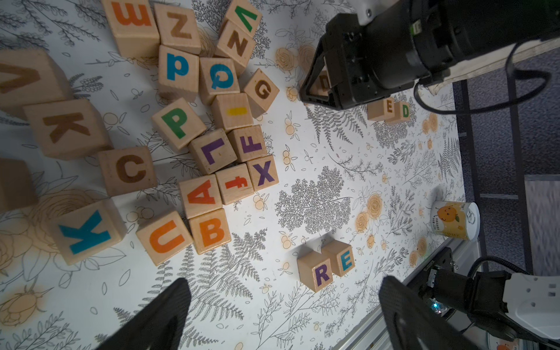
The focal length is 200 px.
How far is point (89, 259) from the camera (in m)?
0.151
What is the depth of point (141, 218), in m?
0.169
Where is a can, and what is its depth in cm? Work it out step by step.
Position in the image: (456, 216)
Endpoints: (454, 237), (456, 202)
Size in pixels = sqrt((456 - 454)**2 + (237 - 202)**2) = 35 px
True size ~ 7.0 cm
Distance = focal length * true size / size in pixels = 200 * 7.0 / 35 = 40.0 cm
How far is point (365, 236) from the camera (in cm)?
32.3
